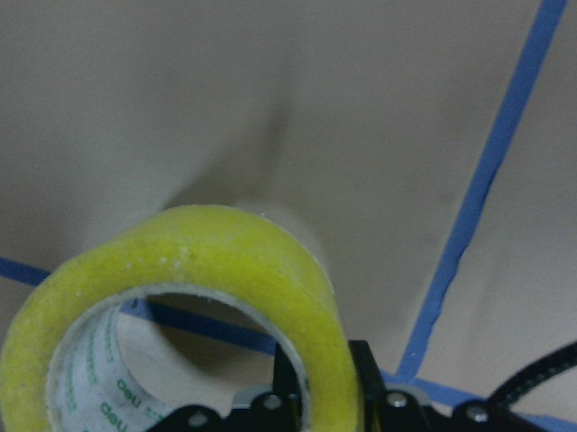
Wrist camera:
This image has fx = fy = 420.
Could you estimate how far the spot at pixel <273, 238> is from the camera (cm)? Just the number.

15.6

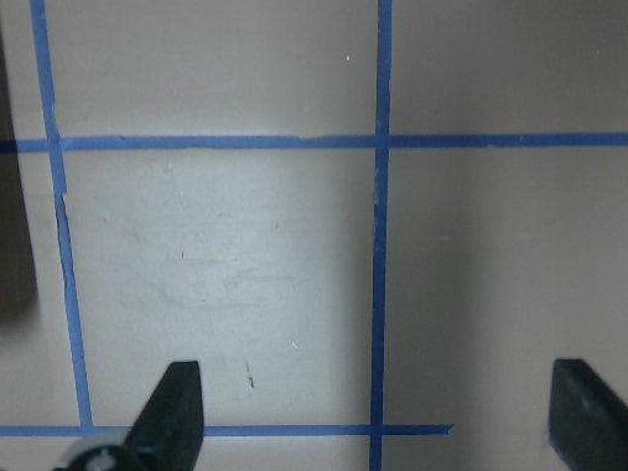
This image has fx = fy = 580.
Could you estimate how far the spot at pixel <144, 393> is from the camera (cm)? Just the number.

48.2

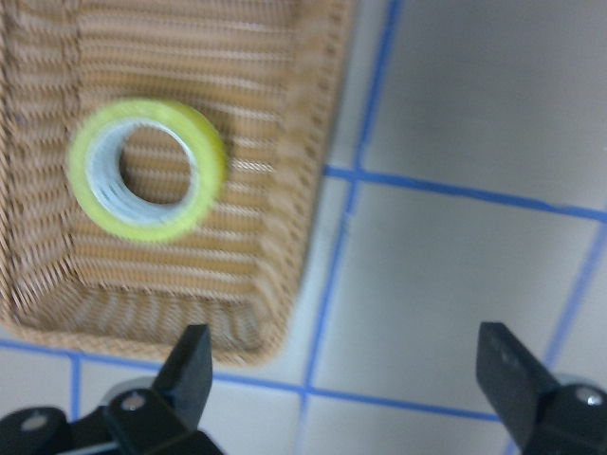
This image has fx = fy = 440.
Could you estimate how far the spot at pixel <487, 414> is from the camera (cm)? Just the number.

48.2

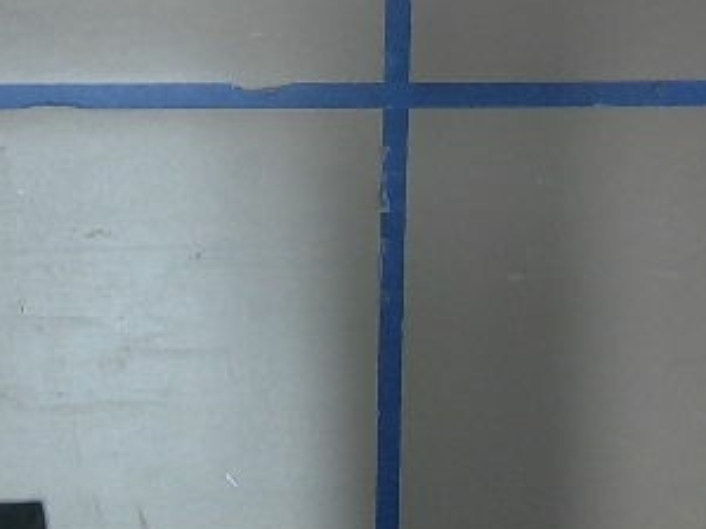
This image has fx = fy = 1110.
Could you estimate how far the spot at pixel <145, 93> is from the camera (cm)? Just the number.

42.8

